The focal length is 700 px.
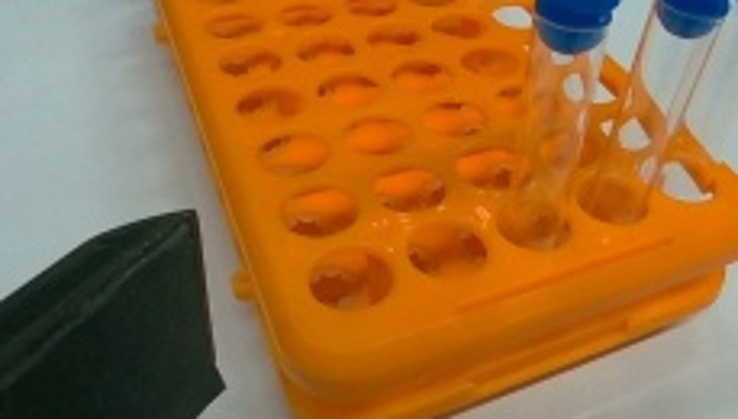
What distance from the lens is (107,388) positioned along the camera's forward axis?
0.072 metres

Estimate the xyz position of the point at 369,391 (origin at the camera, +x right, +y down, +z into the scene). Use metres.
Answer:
(0.000, 0.037, 0.143)

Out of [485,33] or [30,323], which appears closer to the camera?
[30,323]

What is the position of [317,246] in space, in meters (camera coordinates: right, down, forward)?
(-0.011, 0.008, 0.158)

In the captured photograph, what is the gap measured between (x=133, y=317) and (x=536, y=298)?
0.095m

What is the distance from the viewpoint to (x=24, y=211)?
0.791 ft

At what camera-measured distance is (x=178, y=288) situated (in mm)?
83

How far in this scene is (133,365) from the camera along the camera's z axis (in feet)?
0.247

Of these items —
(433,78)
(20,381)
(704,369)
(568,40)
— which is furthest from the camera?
(433,78)

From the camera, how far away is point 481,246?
159 mm

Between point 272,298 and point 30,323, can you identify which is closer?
point 30,323

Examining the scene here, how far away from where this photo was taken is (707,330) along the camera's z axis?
0.196 meters

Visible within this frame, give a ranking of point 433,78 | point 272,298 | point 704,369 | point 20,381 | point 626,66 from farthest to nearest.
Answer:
point 626,66 → point 433,78 → point 704,369 → point 272,298 → point 20,381

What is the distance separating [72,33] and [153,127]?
0.259ft

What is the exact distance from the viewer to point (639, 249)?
0.509 feet

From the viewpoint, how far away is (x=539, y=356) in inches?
6.62

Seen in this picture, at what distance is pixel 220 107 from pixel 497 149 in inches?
2.97

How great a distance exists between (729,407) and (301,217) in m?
0.125

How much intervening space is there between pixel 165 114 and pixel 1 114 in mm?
57

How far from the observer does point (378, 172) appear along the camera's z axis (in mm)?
177

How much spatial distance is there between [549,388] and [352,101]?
98mm

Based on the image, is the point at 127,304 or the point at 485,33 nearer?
the point at 127,304

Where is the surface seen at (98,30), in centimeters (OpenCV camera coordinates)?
(-11.3, -7.7, 32.1)
